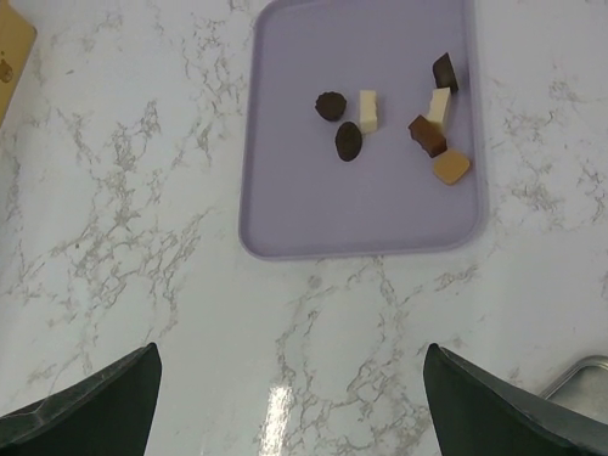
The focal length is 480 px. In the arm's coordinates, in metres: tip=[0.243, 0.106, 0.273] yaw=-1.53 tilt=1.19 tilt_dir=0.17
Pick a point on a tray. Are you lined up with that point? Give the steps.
Tray: at (310, 203)
Where the gripper would land, going straight down: (389, 410)
Error right in the image ~ -0.061 m
Error up in the image ~ 0.194 m
Image right, in the arm's axes = (cos(yaw), sin(yaw)) = (cos(-1.53), sin(-1.53)) = (0.041, -0.999)
Image up, in the arm's axes = (-sin(yaw), cos(yaw)) = (0.999, 0.041)
Move = error right * image right + error up * image up = -0.061 * (0.041, -0.999) + 0.194 * (0.999, 0.041) = (0.191, 0.069) m
Goal = tip + move = (0.243, 0.106) + (0.191, 0.069) = (0.434, 0.175) m
Distance to move = sqrt(0.191**2 + 0.069**2) = 0.203 m
Lined up (within 0.02 m)? 0.203 >= 0.02, so no
